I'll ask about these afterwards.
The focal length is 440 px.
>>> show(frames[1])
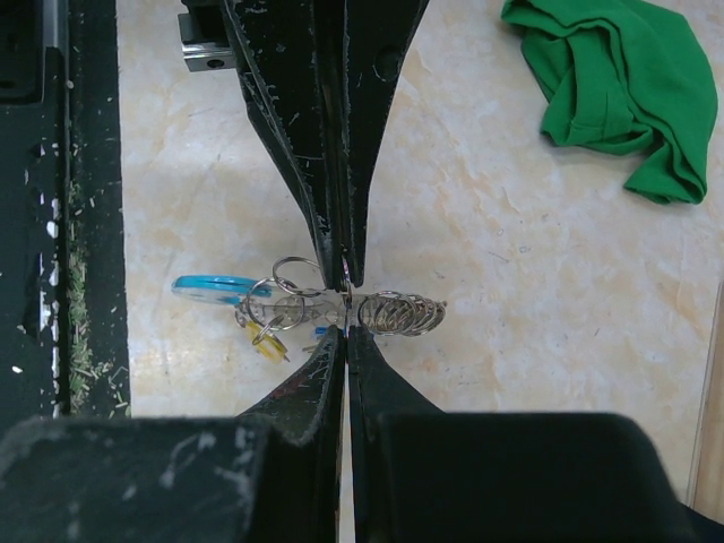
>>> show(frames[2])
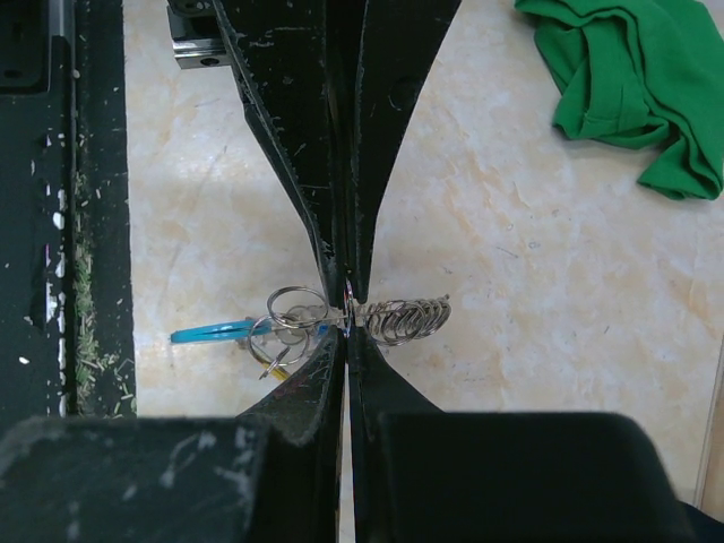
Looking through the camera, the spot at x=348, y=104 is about 10.7 cm away.
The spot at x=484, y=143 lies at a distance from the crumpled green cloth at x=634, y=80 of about 13.0 cm.
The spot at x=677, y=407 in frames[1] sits 36.5 cm from the camera.
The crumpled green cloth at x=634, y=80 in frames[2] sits 36.2 cm from the camera.
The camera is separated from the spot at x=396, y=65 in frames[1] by 11.5 cm.
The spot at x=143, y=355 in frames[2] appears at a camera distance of 29.5 cm.
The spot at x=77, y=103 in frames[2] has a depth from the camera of 33.7 cm.
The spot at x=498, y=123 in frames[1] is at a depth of 39.7 cm.
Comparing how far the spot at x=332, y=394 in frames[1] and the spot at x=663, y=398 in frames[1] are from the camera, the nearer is the spot at x=332, y=394 in frames[1].
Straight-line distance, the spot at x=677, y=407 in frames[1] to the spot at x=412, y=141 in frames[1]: 31.3 cm.
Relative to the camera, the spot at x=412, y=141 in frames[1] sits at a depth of 37.6 cm.
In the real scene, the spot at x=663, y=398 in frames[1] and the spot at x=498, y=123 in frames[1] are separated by 27.3 cm, point to point.
